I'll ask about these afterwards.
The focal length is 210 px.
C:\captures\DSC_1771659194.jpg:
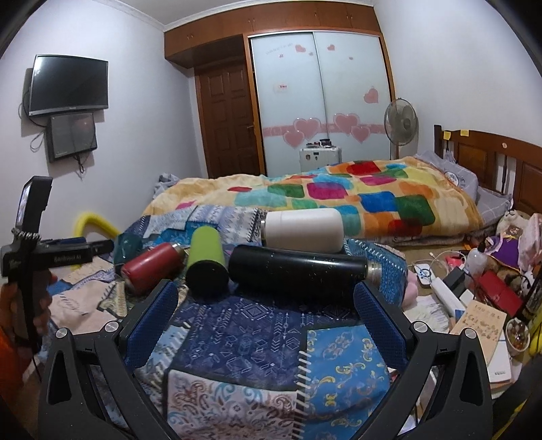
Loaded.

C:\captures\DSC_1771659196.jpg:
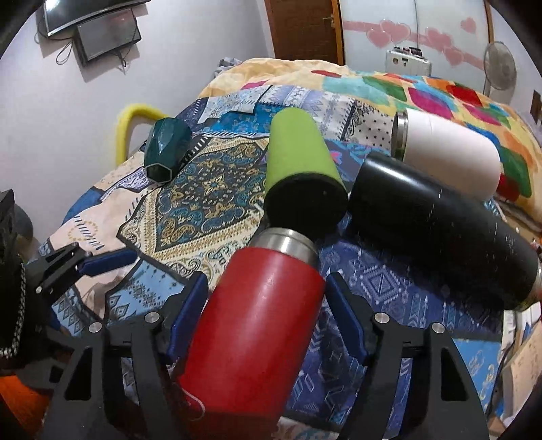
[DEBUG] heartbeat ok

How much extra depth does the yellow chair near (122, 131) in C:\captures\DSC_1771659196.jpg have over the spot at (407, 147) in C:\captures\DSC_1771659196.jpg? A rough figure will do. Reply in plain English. The additional distance from the camera to the yellow chair near (122, 131) in C:\captures\DSC_1771659196.jpg, beyond the spot at (407, 147) in C:\captures\DSC_1771659196.jpg, is 0.78 m.
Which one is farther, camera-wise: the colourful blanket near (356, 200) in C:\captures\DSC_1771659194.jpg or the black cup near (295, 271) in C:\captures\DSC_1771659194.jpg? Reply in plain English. Of the colourful blanket near (356, 200) in C:\captures\DSC_1771659194.jpg and the black cup near (295, 271) in C:\captures\DSC_1771659194.jpg, the one farther from the camera is the colourful blanket.
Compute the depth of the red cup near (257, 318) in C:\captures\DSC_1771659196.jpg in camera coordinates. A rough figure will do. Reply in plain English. The picture puts the red cup near (257, 318) in C:\captures\DSC_1771659196.jpg at a depth of 0.08 m.
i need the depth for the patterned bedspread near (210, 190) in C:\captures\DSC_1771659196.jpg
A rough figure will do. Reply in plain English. The distance between the lens and the patterned bedspread near (210, 190) in C:\captures\DSC_1771659196.jpg is 0.25 m.
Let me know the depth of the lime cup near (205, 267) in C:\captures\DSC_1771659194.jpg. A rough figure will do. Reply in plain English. By my estimate, the lime cup near (205, 267) in C:\captures\DSC_1771659194.jpg is 0.28 m from the camera.
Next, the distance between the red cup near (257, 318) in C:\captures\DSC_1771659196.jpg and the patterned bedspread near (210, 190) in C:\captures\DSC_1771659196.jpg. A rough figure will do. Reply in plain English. The Euclidean distance from the red cup near (257, 318) in C:\captures\DSC_1771659196.jpg to the patterned bedspread near (210, 190) in C:\captures\DSC_1771659196.jpg measures 0.19 m.
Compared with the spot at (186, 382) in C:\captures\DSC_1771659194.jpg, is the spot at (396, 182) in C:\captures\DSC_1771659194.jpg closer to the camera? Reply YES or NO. NO
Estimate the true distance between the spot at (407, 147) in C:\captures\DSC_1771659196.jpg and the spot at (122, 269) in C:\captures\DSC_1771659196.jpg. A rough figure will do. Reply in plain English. From the spot at (407, 147) in C:\captures\DSC_1771659196.jpg to the spot at (122, 269) in C:\captures\DSC_1771659196.jpg it is 0.31 m.
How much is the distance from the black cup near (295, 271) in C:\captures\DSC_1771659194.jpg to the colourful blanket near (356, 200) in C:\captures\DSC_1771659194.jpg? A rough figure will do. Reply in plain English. The black cup near (295, 271) in C:\captures\DSC_1771659194.jpg and the colourful blanket near (356, 200) in C:\captures\DSC_1771659194.jpg sit about 0.59 m from each other.
